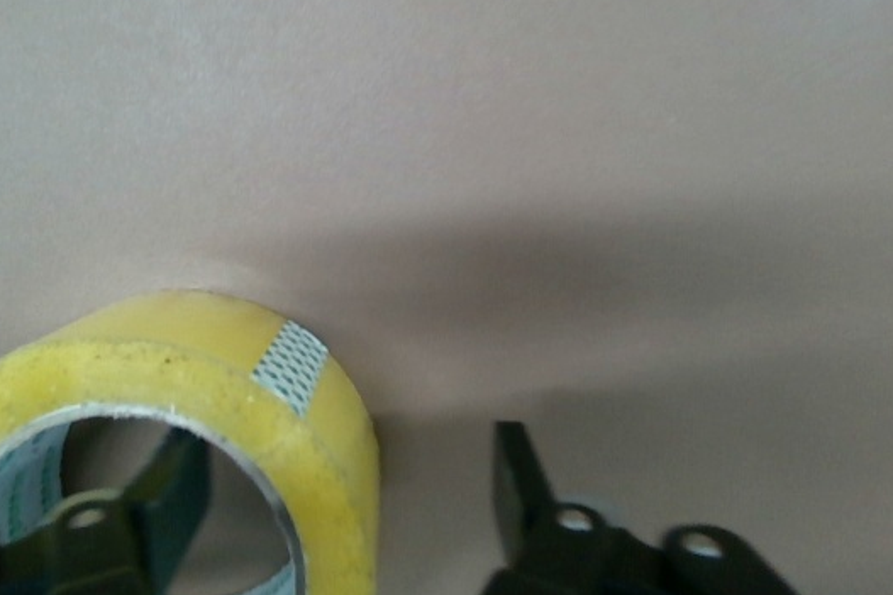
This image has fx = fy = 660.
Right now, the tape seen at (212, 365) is 2.0 inches from the gripper tips.
